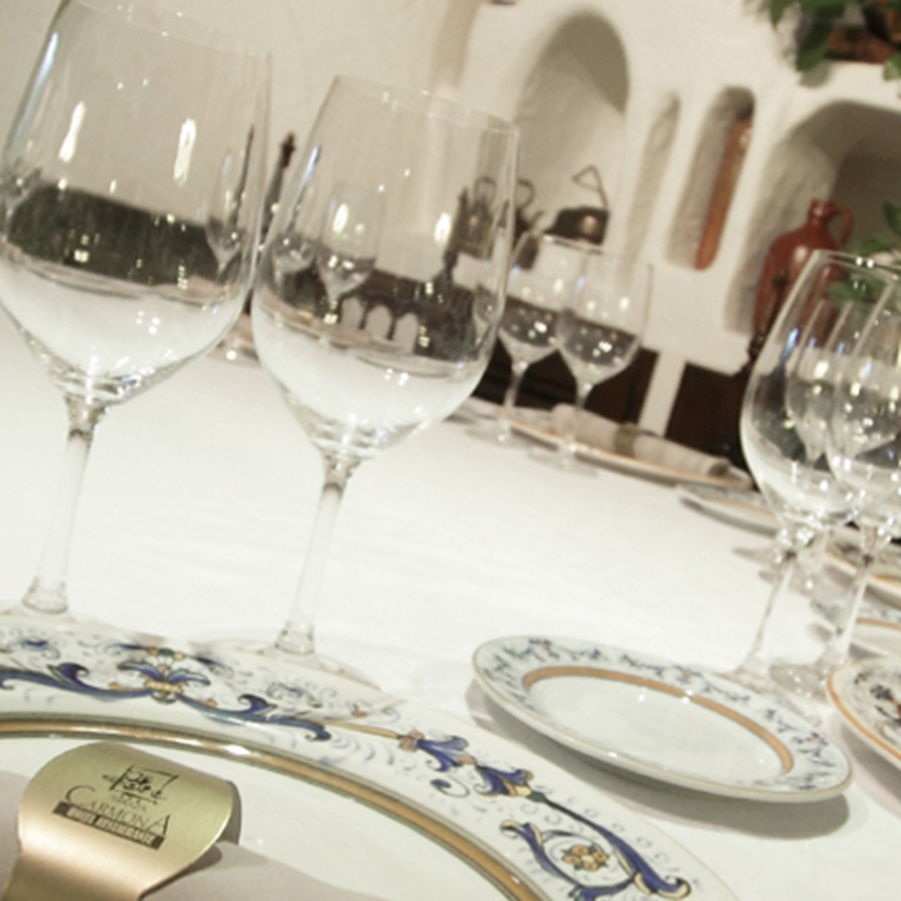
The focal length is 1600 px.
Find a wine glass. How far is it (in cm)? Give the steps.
Position in the image: (124, 214)
Endpoints: (49, 610), (160, 13)
Apparent size = sqrt((160 - 49)^2 + (610 - 13)^2) = 607 px
Real size ≈ 19.7 cm
Depth = focal length * real size / apparent size = 1600 * 19.7 / 607 = 51.9 cm
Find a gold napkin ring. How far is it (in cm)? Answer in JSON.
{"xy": [99, 860], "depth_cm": 31.9}
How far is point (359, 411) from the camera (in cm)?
56.9
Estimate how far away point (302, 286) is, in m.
0.551
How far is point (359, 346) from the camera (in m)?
0.551
